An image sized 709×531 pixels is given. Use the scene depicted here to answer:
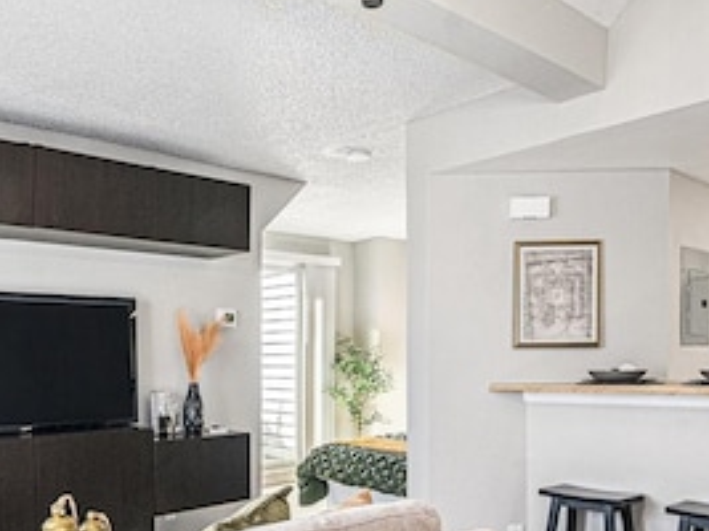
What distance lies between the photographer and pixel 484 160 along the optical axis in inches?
154

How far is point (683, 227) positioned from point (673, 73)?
4.15 feet

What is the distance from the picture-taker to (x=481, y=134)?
3911mm

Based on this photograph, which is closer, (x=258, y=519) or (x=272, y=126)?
(x=258, y=519)

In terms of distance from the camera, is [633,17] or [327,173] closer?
[633,17]

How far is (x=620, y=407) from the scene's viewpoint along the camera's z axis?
139 inches

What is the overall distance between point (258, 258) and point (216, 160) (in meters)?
0.73

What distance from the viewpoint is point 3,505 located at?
140 inches

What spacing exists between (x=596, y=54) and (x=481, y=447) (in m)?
1.88

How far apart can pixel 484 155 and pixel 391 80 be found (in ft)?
1.97

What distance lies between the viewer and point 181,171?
4792 millimetres

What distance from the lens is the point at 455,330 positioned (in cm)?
403

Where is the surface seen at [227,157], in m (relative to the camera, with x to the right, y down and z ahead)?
(-0.77, -0.62, 4.79)

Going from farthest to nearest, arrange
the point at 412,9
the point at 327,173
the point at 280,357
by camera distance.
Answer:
the point at 280,357 > the point at 327,173 > the point at 412,9

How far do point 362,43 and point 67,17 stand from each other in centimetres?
111

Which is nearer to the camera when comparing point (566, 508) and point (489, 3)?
point (489, 3)

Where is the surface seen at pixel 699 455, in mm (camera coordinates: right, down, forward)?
(1443, 805, 3270)

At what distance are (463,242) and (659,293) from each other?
101 centimetres

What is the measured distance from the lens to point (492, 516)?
3863mm

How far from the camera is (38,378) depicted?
3893mm

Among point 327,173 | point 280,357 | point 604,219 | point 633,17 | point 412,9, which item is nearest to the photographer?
point 412,9

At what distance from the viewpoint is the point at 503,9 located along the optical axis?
283cm

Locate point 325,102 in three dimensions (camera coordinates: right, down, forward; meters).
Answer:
(-0.14, -0.75, 3.85)
